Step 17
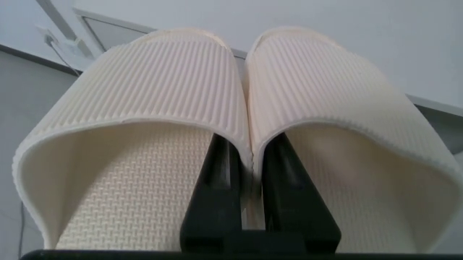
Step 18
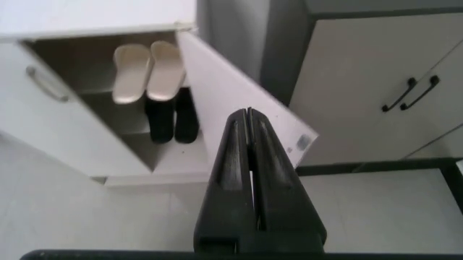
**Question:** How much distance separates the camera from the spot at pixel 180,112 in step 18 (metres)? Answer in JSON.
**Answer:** {"estimate_m": 0.772}

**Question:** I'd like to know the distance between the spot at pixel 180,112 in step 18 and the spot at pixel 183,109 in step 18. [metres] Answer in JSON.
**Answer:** {"estimate_m": 0.012}

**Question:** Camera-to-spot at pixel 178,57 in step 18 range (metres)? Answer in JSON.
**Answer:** {"estimate_m": 0.601}

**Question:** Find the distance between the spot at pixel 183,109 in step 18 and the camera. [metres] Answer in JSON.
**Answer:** {"estimate_m": 0.769}

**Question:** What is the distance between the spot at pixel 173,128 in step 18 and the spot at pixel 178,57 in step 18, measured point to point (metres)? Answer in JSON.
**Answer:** {"estimate_m": 0.273}

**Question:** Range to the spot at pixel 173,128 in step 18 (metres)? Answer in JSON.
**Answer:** {"estimate_m": 0.799}

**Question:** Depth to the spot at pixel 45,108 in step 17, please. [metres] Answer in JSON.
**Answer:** {"estimate_m": 1.056}

